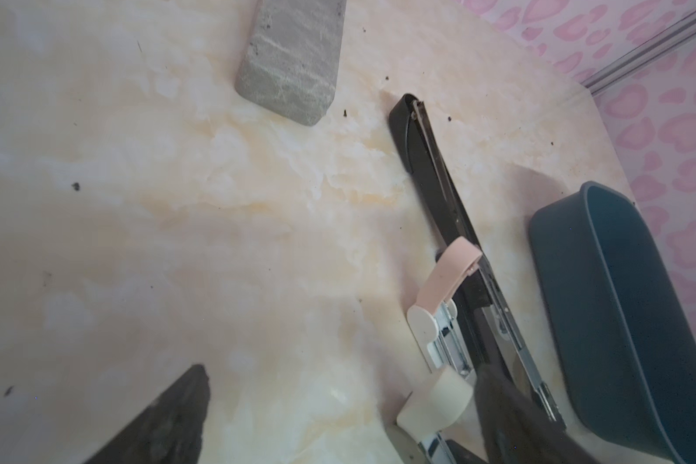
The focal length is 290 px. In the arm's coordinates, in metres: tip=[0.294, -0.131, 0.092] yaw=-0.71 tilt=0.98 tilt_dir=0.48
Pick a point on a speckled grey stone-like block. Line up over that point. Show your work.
Speckled grey stone-like block: pixel (287, 76)
Spot straight below the gripper: (259, 371)
Gap right in the picture ≈ -0.009 m (as if seen from straight overhead; perspective puts the point's pixel right of the landing spot)
Gap up in the picture ≈ 0.166 m
Picture right, in the arm's axes = (cos(yaw), sin(yaw)) = (cos(-0.71), sin(-0.71)) = (0.758, -0.652)
Picture up, in the arm's axes = (-sin(yaw), cos(yaw)) = (0.652, 0.758)
Move = gap right · picture right + gap up · picture up = -0.009 · (0.758, -0.652) + 0.166 · (0.652, 0.758) = (0.101, 0.132) m
New position = tip + move = (0.294, -0.131) + (0.101, 0.132) = (0.395, 0.001) m
Length of the move = √(0.101² + 0.132²) = 0.166 m
Lined up to begin with (within 0.02 m)? 0.166 ≥ 0.02, so no
